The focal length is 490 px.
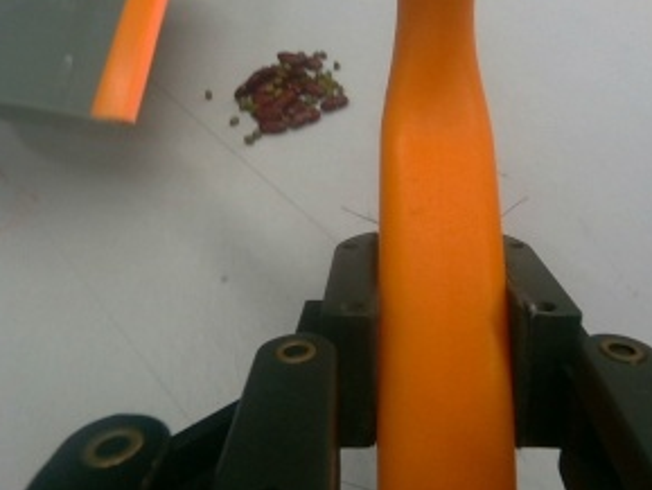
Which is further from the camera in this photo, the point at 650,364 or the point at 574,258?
the point at 574,258

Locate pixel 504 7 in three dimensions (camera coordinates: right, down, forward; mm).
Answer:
(116, -154, 306)

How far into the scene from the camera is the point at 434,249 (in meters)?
0.09

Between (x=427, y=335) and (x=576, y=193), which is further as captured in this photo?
(x=576, y=193)

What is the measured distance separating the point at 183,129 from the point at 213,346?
0.13m

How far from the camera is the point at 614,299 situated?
19.4 centimetres

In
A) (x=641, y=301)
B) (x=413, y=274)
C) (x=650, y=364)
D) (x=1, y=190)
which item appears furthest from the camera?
(x=1, y=190)

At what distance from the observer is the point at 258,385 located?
6.5 cm

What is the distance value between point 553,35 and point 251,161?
201mm

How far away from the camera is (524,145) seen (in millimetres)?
244

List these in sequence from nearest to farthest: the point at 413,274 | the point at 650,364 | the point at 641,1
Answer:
the point at 650,364, the point at 413,274, the point at 641,1

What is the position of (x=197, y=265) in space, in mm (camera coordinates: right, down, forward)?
(-56, 9, 226)

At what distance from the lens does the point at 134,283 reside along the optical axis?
22.5 cm

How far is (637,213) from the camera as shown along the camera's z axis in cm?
21.5

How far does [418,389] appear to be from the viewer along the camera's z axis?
3.05 inches

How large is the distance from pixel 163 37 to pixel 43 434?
0.23 metres

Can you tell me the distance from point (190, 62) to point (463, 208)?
26.0cm

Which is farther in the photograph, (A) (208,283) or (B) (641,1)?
(B) (641,1)

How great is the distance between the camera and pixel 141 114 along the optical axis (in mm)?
282

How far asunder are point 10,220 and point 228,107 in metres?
0.12

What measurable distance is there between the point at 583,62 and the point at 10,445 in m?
0.33

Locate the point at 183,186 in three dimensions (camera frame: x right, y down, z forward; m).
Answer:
(-0.069, -0.029, 0.252)

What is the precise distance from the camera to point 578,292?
0.20 meters
